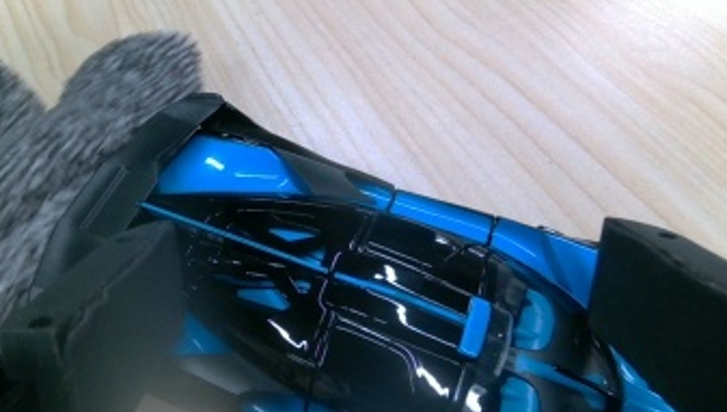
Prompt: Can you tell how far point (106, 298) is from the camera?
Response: 6.1 cm.

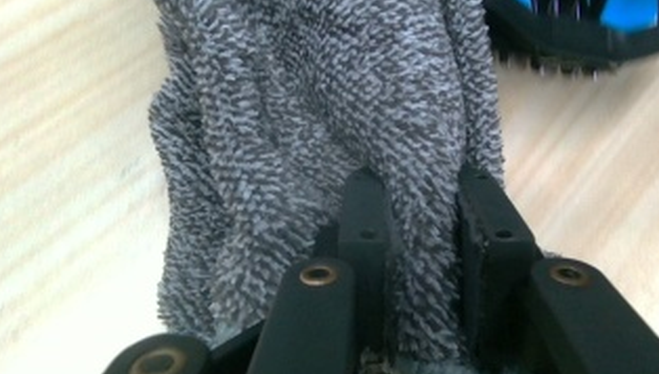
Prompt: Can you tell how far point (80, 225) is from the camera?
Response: 12.9 cm.

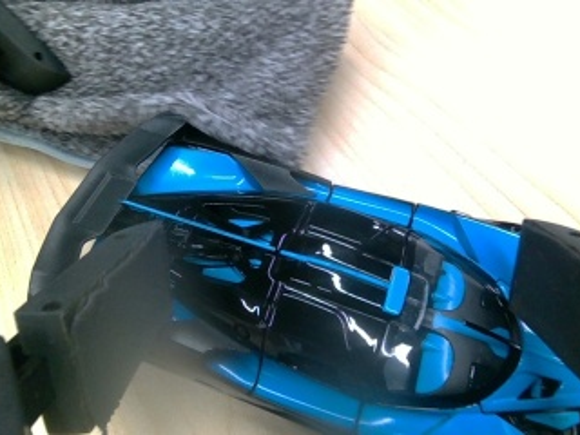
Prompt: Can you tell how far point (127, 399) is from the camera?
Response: 11.4 cm.

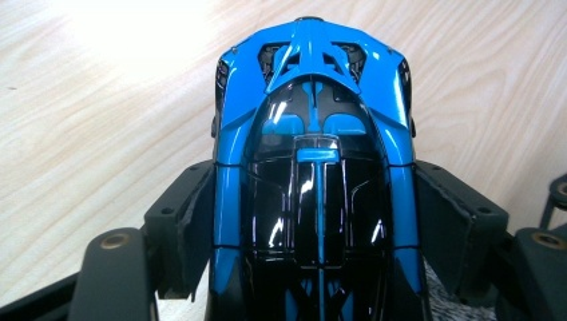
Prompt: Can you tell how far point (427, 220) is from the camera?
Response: 8.0 cm.

